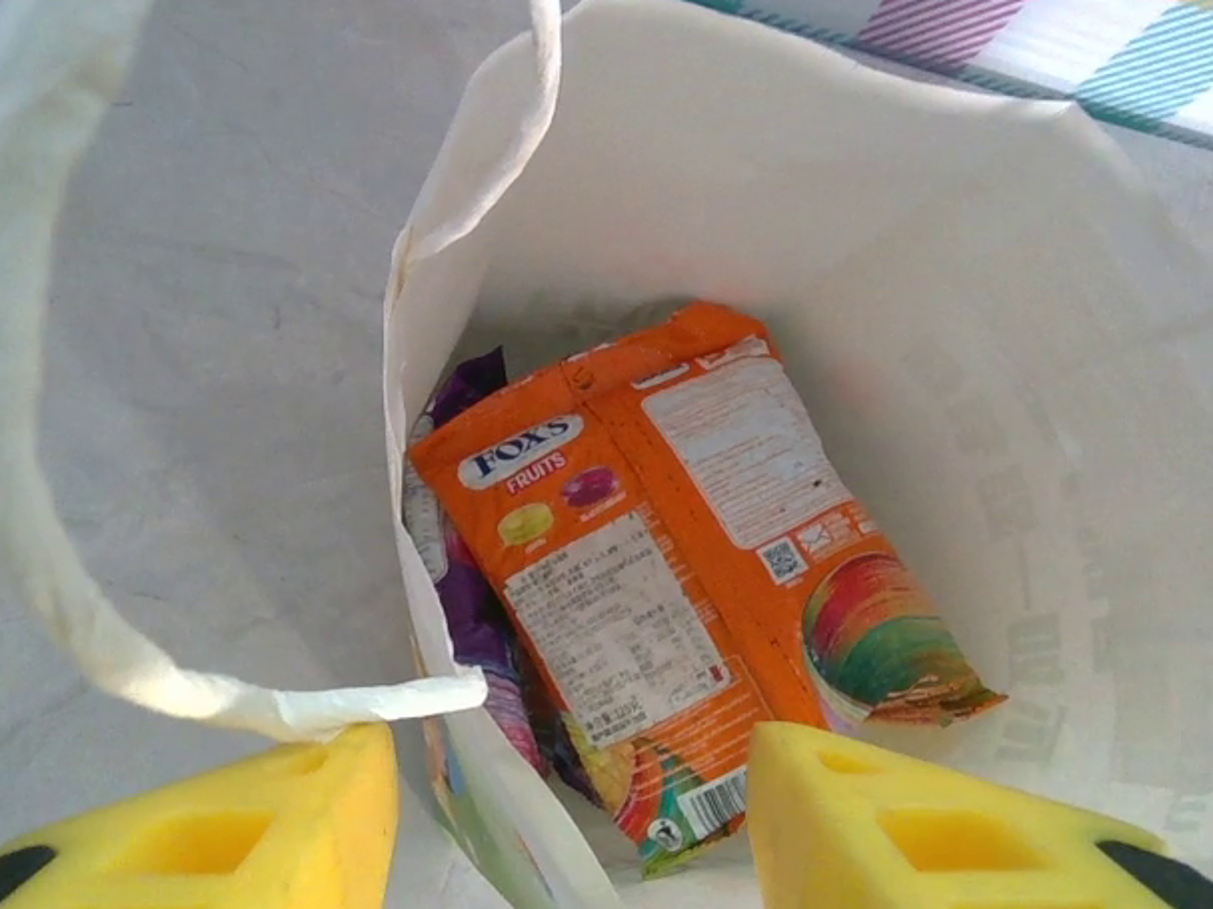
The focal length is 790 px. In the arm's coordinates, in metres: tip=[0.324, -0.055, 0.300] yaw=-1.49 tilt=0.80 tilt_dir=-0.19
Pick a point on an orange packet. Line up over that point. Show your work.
Orange packet: pixel (686, 566)
Going straight down, the gripper lands at: (399, 729)
Error right in the image ≈ 0.071 m
Error up in the image ≈ 0.049 m
Image right, in the arm's axes = (cos(yaw), sin(yaw)) = (cos(-1.49), sin(-1.49)) = (0.081, -0.997)
Image up, in the arm's axes = (-sin(yaw), cos(yaw)) = (0.997, 0.081)
Move = error right × image right + error up × image up = 0.071 × (0.081, -0.997) + 0.049 × (0.997, 0.081) = (0.055, -0.067) m
Goal = tip + move = (0.324, -0.055) + (0.055, -0.067) = (0.379, -0.122) m
Distance to move = √(0.055² + (-0.067)²) = 0.087 m
Lined up to begin with (within 0.02 m)? 0.087 ≥ 0.02, so no
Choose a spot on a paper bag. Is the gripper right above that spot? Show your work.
Paper bag: pixel (988, 310)
Going straight down, the gripper lands at: (399, 729)
Error right in the image ≈ 0.140 m
Error up in the image ≈ 0.113 m
Image right, in the arm's axes = (cos(yaw), sin(yaw)) = (cos(-1.49), sin(-1.49)) = (0.081, -0.997)
Image up, in the arm's axes = (-sin(yaw), cos(yaw)) = (0.997, 0.081)
Move = error right × image right + error up × image up = 0.140 × (0.081, -0.997) + 0.113 × (0.997, 0.081) = (0.124, -0.130) m
Goal = tip + move = (0.324, -0.055) + (0.124, -0.130) = (0.448, -0.185) m
Distance to move = √(0.124² + (-0.130)²) = 0.180 m
Lined up (within 0.02 m)? 0.180 ≥ 0.02, so no
